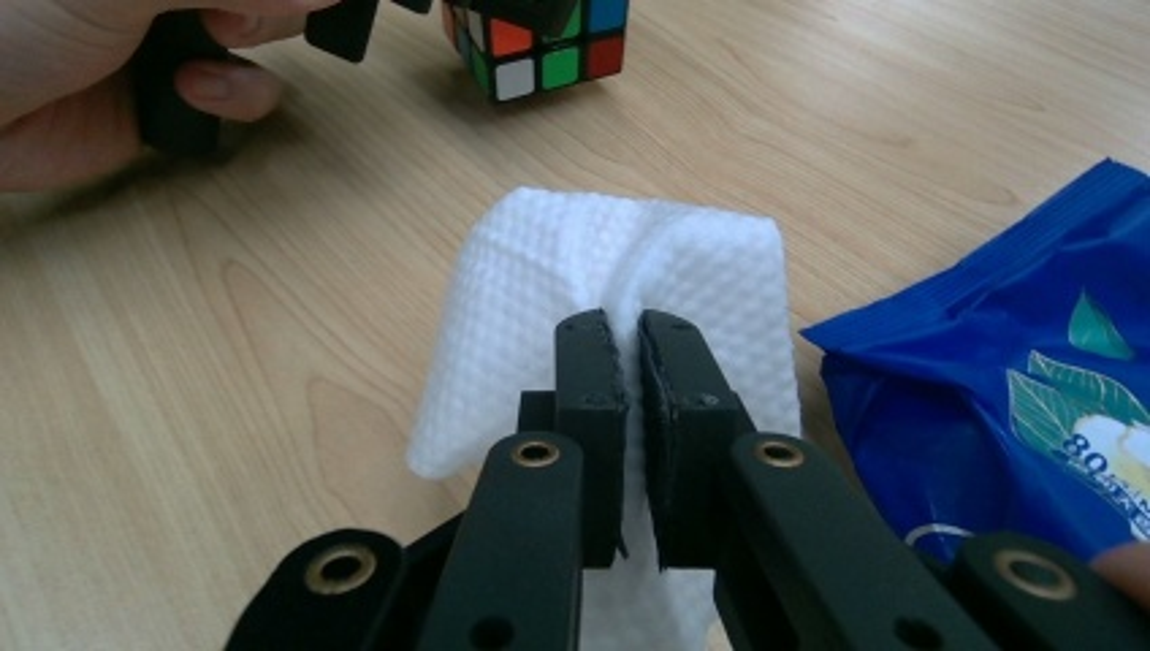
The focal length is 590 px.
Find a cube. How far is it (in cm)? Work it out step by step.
Position in the image: (522, 61)
Edge pixels: (457, 51), (622, 51)
Span in pixels = 622 - 457 = 165 px
True span ~ 6.5 cm
Distance = focal length * true span / span in pixels = 590 * 6.5 / 165 = 23.2 cm
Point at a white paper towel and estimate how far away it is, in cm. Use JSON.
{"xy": [568, 250], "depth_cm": 12.1}
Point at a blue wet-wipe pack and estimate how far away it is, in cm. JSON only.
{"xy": [988, 367], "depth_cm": 13.1}
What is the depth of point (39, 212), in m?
0.204
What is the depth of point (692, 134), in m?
0.229
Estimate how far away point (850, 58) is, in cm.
26.2
